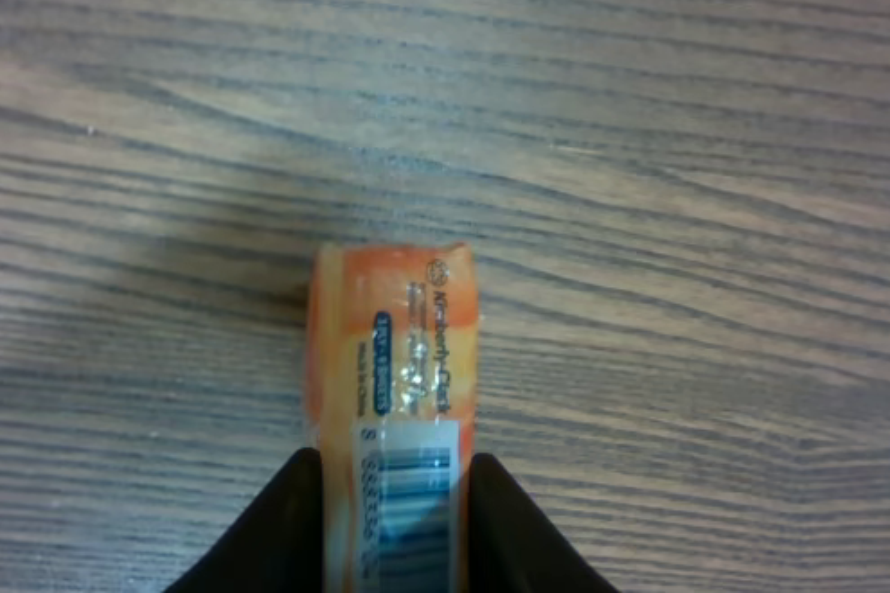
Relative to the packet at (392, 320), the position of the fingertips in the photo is lower.
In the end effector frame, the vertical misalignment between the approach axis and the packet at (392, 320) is 1.2 inches up.
